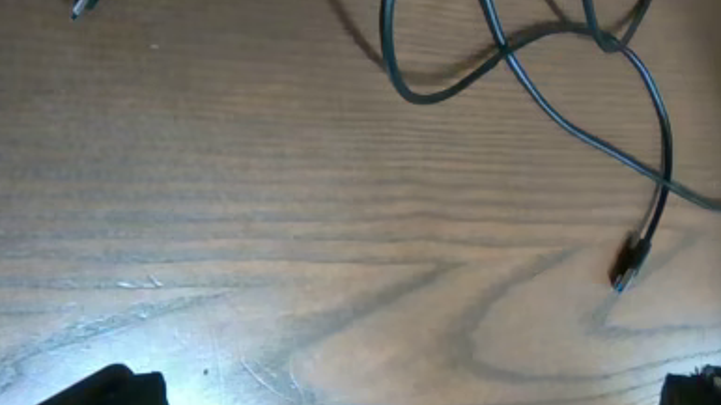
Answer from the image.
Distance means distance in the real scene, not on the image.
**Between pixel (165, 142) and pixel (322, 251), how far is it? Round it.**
That's roughly 8 centimeters.

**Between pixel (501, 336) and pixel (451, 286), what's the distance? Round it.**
Straight line: 4 centimeters.

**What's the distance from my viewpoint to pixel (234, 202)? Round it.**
Pixel (234, 202) sits about 26 centimeters away.

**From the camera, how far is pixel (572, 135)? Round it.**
Its depth is about 33 centimeters.

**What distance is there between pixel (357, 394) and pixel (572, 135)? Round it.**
Close to 18 centimeters.

